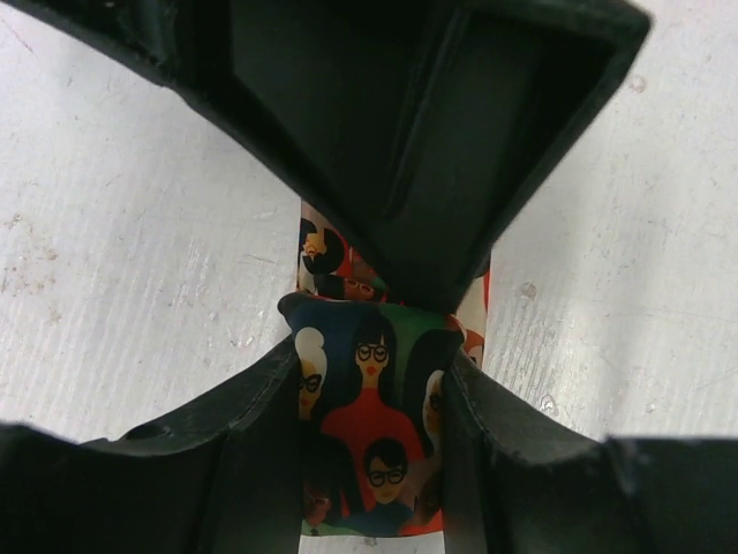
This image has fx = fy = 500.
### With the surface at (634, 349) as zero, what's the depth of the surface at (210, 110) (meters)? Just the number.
-0.080

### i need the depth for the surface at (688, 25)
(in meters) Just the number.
0.162

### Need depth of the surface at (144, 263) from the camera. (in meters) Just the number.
0.163

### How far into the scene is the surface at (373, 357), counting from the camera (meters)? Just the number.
0.110

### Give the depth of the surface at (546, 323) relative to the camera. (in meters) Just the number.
0.159

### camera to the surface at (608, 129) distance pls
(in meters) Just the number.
0.161

